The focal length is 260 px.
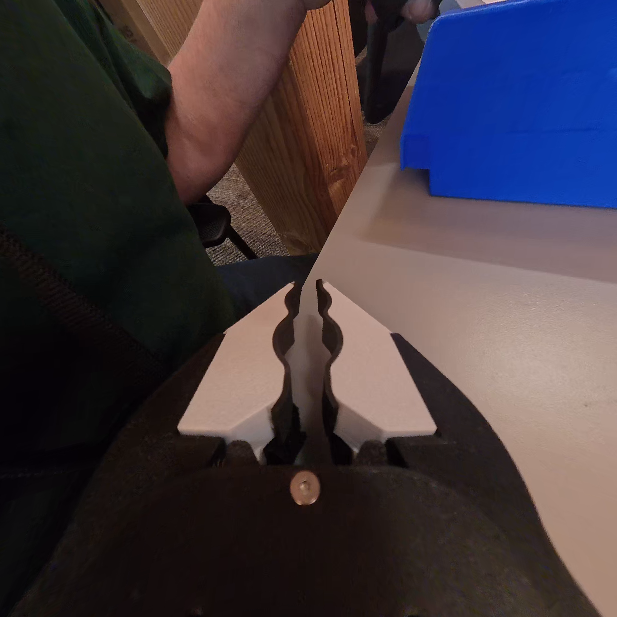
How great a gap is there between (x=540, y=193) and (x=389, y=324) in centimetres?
11.9

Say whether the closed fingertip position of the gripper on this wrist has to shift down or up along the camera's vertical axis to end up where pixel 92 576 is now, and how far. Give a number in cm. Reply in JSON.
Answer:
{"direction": "down", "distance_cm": 5.5}

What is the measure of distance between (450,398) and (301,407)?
105mm

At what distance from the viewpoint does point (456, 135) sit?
0.142 m

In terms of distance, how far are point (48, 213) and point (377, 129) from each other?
1.523 m

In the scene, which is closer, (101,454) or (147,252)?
(101,454)

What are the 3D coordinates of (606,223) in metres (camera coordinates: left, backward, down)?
(-0.171, -0.148, -0.049)

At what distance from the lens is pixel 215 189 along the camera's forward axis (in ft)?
5.174

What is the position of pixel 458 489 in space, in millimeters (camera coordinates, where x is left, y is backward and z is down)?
(-31, -53, 37)

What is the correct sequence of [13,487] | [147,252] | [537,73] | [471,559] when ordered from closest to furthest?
[471,559], [537,73], [13,487], [147,252]

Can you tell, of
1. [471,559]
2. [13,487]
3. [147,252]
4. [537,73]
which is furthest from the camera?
[147,252]

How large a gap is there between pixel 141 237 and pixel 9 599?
212 millimetres

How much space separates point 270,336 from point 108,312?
0.462ft

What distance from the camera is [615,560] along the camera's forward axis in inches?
3.87

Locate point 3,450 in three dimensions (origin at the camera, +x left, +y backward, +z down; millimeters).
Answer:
(143, -121, 66)

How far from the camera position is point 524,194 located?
6.31 inches

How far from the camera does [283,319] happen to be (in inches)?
3.97

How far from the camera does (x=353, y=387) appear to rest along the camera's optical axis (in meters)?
0.074

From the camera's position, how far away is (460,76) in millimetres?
116

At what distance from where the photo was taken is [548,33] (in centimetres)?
9.4

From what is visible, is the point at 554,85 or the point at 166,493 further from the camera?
the point at 554,85

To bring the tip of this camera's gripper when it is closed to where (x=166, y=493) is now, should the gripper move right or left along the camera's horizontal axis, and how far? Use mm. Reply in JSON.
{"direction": "left", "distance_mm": 27}

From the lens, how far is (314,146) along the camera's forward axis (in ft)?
1.216

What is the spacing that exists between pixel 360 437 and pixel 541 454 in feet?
0.356

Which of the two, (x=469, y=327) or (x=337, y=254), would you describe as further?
(x=337, y=254)

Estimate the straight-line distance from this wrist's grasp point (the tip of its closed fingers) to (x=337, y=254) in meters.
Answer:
0.058

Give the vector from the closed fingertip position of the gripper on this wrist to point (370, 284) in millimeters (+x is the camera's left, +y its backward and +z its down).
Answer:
(-42, -27, -2)
